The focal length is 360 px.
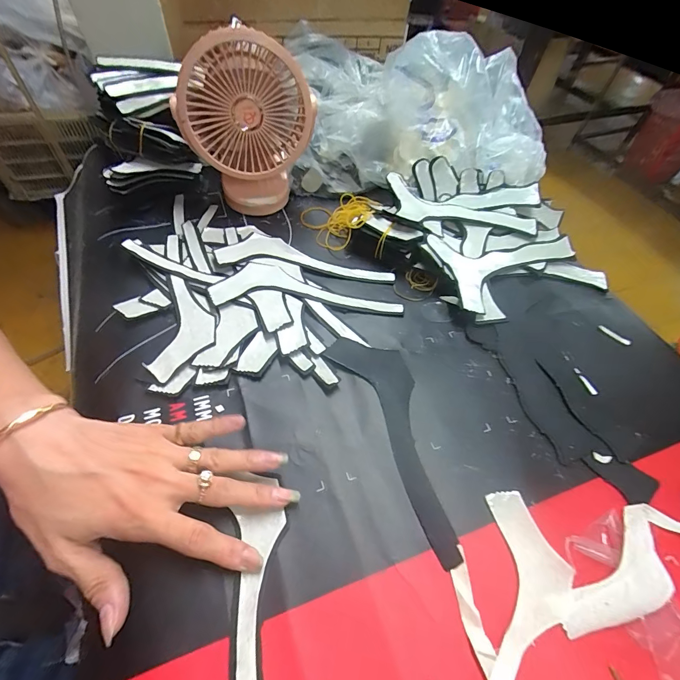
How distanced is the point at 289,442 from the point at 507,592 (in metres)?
0.17

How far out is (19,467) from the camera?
20.7 centimetres

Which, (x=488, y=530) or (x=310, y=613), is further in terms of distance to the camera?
(x=488, y=530)

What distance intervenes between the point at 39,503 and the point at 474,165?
1.687ft

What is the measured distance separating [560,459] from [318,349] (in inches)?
8.46

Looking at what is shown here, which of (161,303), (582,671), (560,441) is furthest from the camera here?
(161,303)

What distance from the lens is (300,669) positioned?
20.6cm

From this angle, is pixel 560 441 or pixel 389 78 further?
pixel 389 78

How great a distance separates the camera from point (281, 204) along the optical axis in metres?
0.44

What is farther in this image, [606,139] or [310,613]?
[606,139]

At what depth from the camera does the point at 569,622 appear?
22.0 cm

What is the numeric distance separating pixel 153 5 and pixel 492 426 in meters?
0.62

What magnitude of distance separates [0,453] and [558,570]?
34.7 cm

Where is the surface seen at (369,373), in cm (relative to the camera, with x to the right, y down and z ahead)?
(2.6, 2.9, 31.7)

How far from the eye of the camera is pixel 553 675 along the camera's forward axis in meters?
0.21

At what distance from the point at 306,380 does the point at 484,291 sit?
0.667 feet

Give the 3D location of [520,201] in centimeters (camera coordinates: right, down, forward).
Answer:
(22.0, -16.9, 44.4)

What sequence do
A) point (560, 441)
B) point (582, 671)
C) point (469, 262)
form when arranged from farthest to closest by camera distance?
point (469, 262) > point (560, 441) > point (582, 671)

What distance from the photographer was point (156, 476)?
0.22m

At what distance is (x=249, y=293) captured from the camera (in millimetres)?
352

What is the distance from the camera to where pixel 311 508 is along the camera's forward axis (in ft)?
0.83

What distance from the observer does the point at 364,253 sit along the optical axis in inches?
16.19

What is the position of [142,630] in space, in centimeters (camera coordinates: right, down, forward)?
(-11.6, 17.0, 21.3)
